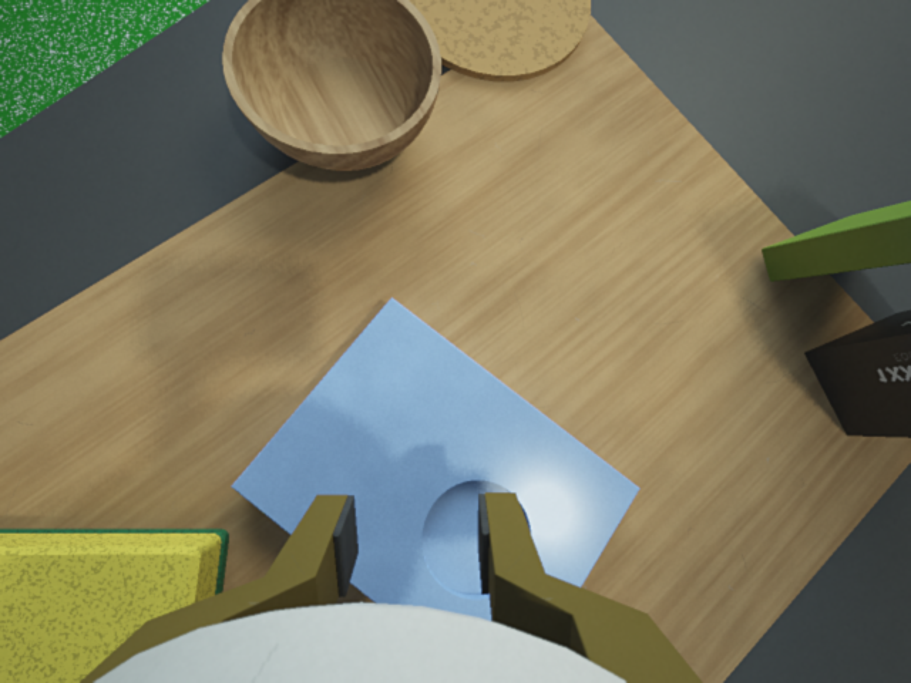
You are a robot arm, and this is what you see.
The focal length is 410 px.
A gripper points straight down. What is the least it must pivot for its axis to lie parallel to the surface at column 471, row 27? 90°.
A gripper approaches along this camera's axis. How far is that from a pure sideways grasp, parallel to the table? 78°.
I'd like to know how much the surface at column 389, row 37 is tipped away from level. 62°.
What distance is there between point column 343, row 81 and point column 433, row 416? 15.9 centimetres.
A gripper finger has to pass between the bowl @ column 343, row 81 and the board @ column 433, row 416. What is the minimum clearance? 5.5 centimetres.
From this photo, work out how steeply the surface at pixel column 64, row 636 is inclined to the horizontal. 0°.
